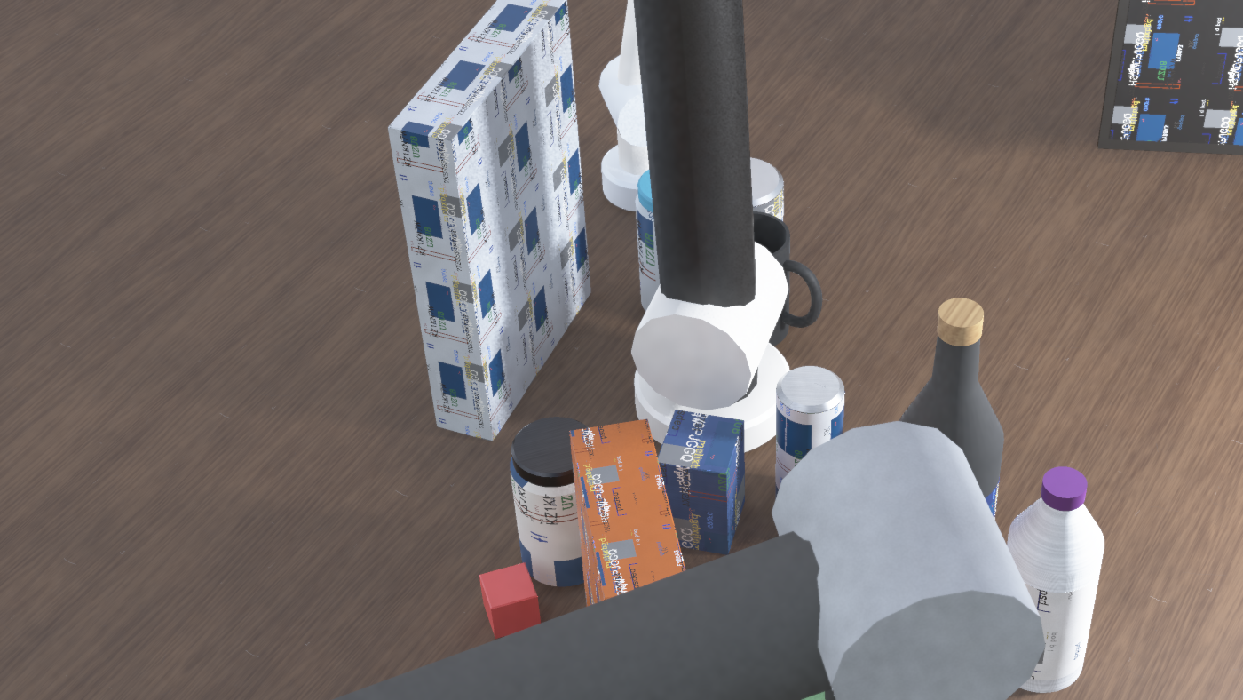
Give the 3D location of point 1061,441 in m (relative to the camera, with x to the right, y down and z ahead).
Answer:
(0.372, 0.078, 1.583)

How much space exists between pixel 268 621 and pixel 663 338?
0.39m

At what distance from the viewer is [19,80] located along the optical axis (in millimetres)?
2079

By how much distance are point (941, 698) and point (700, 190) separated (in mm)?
811

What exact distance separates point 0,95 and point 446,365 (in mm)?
778

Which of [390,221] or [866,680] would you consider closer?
[866,680]

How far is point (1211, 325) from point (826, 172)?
410mm

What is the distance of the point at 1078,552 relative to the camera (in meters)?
1.30

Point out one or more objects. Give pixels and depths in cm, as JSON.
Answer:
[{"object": "jar", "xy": [547, 501], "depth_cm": 141.9}, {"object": "box", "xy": [494, 210], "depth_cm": 150.7}]

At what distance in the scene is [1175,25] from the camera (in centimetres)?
162.1

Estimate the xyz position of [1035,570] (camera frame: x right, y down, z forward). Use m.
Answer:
(0.289, 0.154, 1.309)

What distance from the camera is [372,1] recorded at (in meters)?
2.16

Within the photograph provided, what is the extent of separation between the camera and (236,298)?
1779 mm

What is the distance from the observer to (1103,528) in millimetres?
1509

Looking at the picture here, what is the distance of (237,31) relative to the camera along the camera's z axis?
6.992 feet

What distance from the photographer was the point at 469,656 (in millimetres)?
701

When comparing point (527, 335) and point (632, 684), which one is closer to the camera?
point (632, 684)

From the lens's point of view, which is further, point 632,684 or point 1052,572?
point 1052,572
